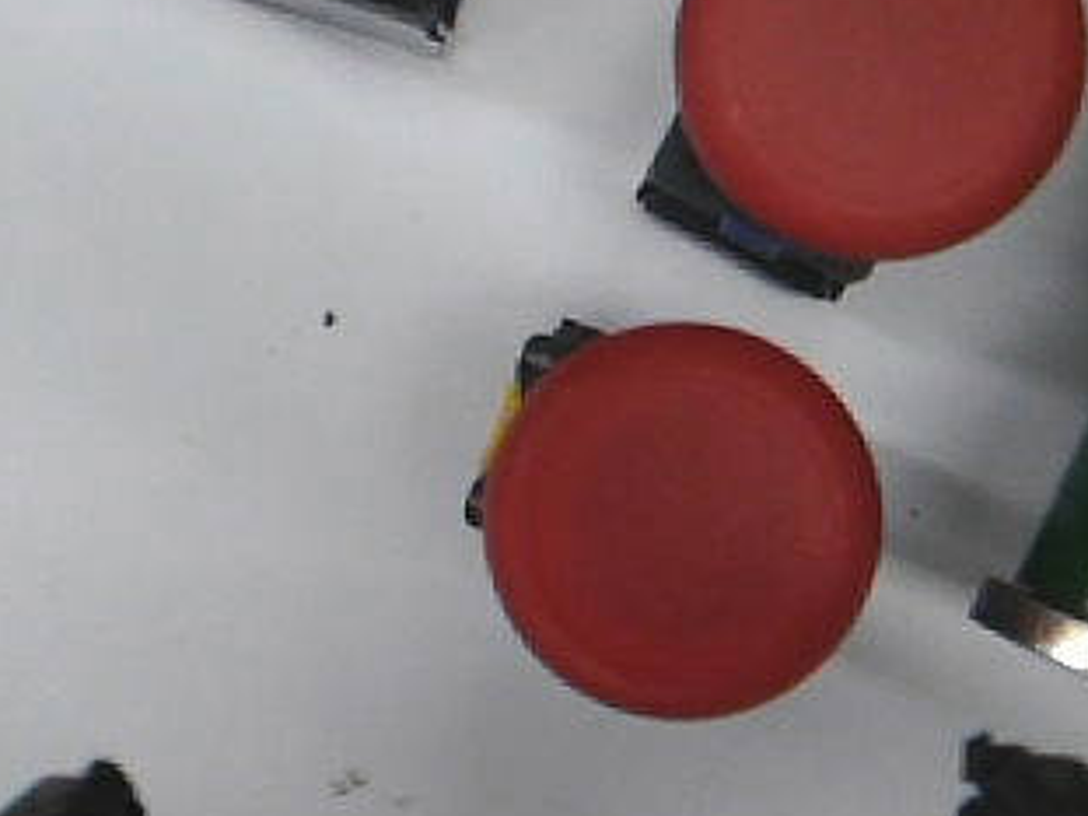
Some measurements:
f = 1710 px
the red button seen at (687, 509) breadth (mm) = 38
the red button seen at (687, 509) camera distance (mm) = 162
